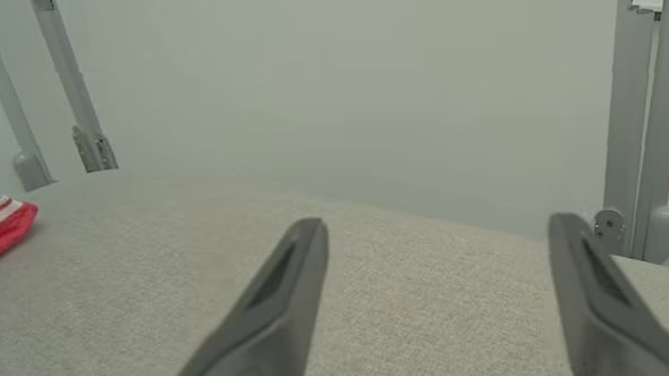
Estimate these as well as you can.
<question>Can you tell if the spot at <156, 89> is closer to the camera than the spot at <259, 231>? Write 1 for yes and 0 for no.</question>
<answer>0</answer>
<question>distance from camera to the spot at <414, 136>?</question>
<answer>744mm.</answer>
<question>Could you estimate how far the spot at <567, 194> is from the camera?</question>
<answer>650mm.</answer>
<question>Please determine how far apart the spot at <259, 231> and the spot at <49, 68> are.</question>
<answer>844mm.</answer>
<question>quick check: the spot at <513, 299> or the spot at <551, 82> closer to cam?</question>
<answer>The spot at <513, 299>.</answer>
